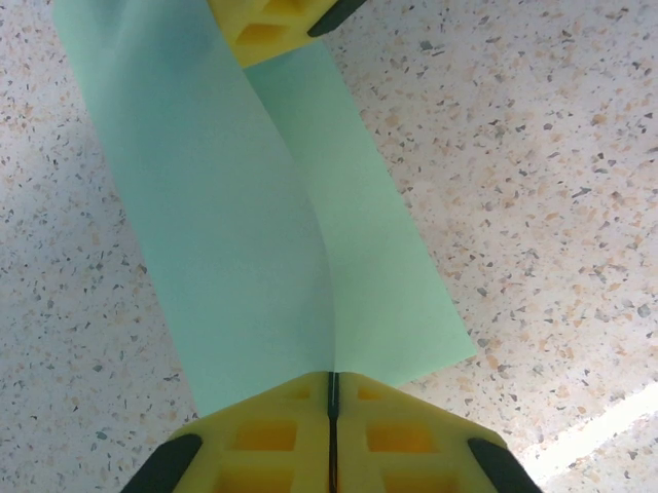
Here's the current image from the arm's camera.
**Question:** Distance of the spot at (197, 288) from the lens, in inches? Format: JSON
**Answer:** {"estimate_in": 5.9}

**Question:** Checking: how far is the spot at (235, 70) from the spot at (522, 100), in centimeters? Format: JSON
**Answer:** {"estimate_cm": 8.8}

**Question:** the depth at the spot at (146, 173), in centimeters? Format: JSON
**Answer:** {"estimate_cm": 15.6}

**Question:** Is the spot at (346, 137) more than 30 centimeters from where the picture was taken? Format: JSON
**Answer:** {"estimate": false}

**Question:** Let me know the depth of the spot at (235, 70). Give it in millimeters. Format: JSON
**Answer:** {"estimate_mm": 100}

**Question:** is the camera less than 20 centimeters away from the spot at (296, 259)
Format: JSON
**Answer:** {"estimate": true}

